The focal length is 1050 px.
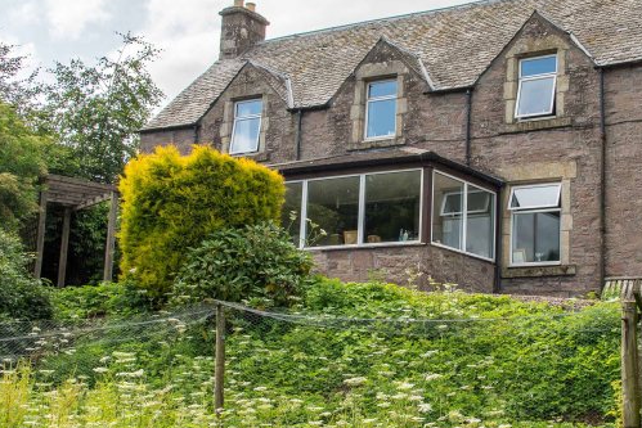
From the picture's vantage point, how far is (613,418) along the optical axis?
11037mm

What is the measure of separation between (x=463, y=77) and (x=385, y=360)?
40.6 feet

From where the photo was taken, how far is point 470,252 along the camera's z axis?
22.1 meters

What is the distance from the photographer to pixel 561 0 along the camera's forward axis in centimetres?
2544

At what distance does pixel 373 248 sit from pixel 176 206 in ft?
16.0

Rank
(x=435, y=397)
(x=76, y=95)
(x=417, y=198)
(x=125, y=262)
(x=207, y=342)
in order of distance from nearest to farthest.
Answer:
(x=435, y=397) → (x=207, y=342) → (x=125, y=262) → (x=417, y=198) → (x=76, y=95)

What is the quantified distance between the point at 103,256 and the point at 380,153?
10.7 metres

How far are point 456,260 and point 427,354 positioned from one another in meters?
8.24

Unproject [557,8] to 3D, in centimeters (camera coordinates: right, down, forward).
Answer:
(574, -501, 2511)

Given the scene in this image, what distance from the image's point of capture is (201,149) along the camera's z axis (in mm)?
17813

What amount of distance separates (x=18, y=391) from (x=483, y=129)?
16064 mm

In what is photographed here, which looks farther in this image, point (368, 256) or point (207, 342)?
point (368, 256)

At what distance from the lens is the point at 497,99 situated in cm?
2335

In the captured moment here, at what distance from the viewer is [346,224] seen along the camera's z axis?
22539mm

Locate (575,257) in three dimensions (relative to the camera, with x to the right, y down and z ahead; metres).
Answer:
(5.25, 0.91, 21.40)

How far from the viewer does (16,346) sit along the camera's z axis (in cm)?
1465

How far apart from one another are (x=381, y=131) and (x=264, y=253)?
9581mm

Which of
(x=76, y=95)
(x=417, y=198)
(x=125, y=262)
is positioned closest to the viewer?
(x=125, y=262)

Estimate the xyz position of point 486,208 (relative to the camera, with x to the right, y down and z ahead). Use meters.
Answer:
(3.59, -0.11, 22.61)

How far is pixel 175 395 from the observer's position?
11985 mm

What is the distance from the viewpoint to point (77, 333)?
13.3 m

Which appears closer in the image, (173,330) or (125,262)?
(173,330)

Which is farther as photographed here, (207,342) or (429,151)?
(429,151)
